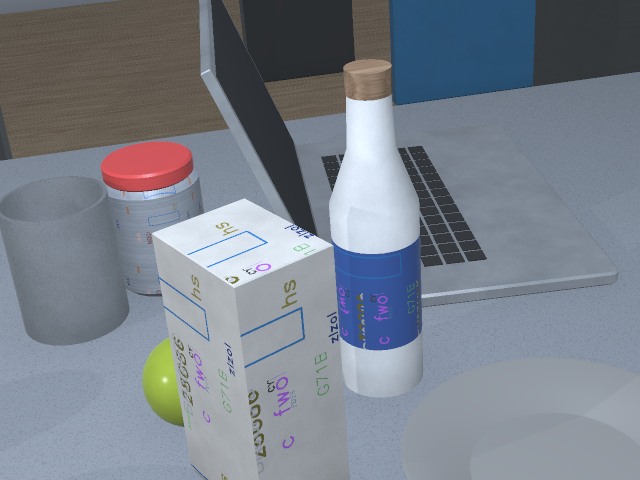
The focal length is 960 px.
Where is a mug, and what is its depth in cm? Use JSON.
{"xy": [64, 259], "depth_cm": 72.8}
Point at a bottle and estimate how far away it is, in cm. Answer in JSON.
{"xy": [376, 243], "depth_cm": 61.6}
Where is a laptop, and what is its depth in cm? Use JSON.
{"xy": [452, 172], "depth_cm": 97.8}
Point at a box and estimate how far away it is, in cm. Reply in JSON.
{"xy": [255, 345], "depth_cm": 50.2}
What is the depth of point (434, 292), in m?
0.77
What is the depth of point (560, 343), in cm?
71.6
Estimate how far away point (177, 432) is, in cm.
65.4
